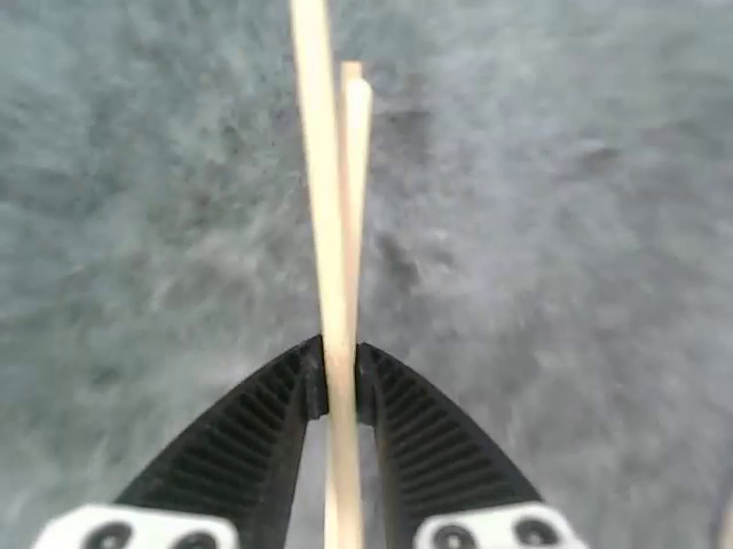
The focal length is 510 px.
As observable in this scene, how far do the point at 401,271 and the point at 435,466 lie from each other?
4.7cm

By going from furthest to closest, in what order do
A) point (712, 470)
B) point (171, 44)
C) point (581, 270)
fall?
point (712, 470), point (581, 270), point (171, 44)

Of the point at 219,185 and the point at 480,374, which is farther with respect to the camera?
the point at 480,374

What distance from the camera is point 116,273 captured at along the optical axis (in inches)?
4.63

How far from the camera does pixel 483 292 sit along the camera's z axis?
125 mm

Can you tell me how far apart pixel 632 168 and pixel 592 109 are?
17 mm

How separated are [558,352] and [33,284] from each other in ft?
0.411

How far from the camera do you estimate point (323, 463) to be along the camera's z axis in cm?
13.6

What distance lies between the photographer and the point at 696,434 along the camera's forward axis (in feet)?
0.464

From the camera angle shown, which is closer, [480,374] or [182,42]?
[182,42]

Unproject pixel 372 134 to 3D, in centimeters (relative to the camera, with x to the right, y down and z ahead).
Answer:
(-0.1, -3.0, 11.1)

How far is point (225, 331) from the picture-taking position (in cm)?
12.4

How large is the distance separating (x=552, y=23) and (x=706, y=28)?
0.034m

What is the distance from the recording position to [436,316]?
0.415 feet

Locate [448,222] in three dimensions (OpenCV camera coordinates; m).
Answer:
(0.016, -0.012, 0.119)

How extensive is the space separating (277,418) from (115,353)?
2.00 inches

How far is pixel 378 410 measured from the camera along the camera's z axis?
105 mm

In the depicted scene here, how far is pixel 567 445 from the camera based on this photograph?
0.141 metres

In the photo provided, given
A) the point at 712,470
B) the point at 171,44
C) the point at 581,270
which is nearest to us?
the point at 171,44

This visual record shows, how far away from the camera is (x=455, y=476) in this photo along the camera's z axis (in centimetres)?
8.7

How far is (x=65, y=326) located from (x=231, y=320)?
0.038 metres

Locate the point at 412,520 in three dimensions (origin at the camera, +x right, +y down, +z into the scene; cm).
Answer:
(0.5, 3.8, 8.0)

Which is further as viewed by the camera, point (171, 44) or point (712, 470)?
point (712, 470)
